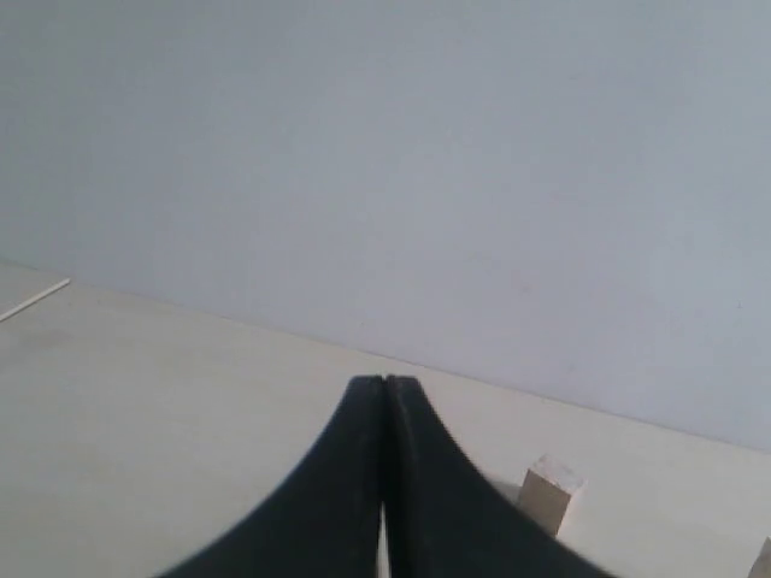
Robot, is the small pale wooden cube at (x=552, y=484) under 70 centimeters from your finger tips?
Yes.

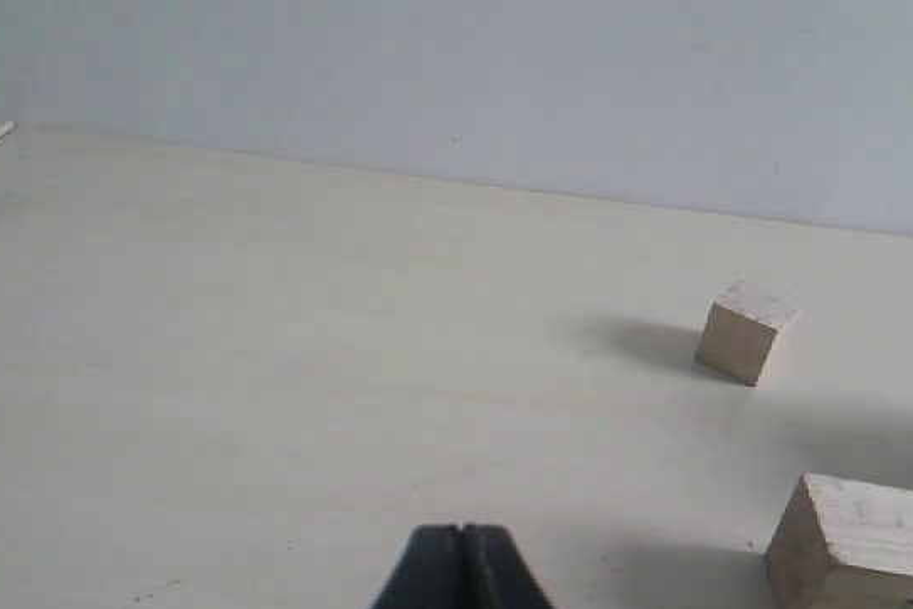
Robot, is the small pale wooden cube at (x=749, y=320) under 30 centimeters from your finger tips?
No.

